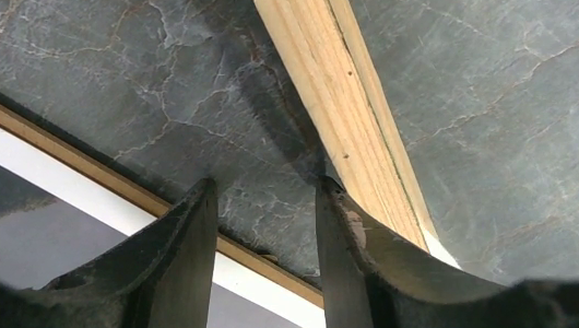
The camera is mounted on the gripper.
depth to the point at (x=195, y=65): 5.0 in
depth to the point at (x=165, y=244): 3.6 in
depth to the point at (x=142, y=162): 5.6 in
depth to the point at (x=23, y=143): 5.2 in
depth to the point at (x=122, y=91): 5.1 in
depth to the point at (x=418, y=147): 5.8 in
